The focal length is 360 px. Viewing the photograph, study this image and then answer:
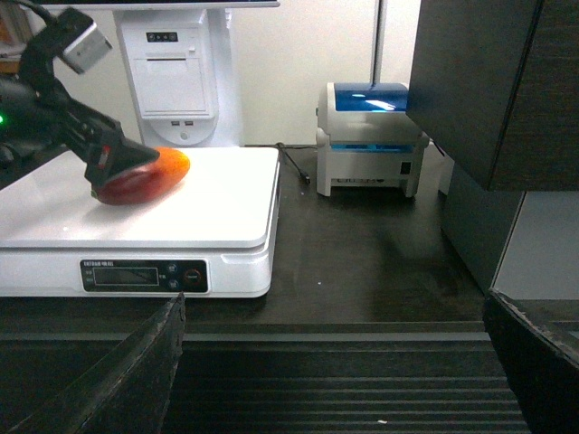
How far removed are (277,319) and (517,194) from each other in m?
0.27

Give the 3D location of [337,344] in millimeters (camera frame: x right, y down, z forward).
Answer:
(46, 133, 399)

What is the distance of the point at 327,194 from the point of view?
0.65 metres

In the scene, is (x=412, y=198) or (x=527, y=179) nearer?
(x=527, y=179)

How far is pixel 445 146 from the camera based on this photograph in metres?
0.39

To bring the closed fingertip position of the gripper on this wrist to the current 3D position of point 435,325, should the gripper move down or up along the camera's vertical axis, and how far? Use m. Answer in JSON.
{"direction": "down", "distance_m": 0.088}

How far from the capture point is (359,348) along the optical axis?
0.40 metres

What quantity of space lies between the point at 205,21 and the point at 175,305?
0.59 m

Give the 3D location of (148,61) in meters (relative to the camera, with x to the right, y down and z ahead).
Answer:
(-0.235, -0.259, 0.578)

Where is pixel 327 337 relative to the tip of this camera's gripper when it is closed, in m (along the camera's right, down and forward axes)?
(0.024, 0.101, 0.295)

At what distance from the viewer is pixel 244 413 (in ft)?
1.43

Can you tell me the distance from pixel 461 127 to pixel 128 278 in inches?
14.20

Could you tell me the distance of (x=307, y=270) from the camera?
46.9cm

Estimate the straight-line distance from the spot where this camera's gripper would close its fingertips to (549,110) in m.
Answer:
0.25

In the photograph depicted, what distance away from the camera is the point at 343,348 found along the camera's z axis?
0.40 metres

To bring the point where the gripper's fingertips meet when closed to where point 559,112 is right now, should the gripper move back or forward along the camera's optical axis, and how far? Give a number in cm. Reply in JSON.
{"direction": "forward", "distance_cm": 15.5}

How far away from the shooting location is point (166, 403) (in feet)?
0.30

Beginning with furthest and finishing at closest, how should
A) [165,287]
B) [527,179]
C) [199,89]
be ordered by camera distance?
[199,89] → [165,287] → [527,179]

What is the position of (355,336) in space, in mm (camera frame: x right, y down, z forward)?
(65, 123, 397)

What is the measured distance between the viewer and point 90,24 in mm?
301

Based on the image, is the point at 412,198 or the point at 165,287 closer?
the point at 165,287

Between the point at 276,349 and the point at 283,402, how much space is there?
8.3 centimetres

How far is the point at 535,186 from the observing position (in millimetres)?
286

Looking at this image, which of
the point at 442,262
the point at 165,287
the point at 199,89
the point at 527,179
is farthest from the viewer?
the point at 199,89

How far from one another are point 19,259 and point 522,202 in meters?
0.49

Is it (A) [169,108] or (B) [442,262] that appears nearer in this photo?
(B) [442,262]

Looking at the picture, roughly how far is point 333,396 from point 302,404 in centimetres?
3.9
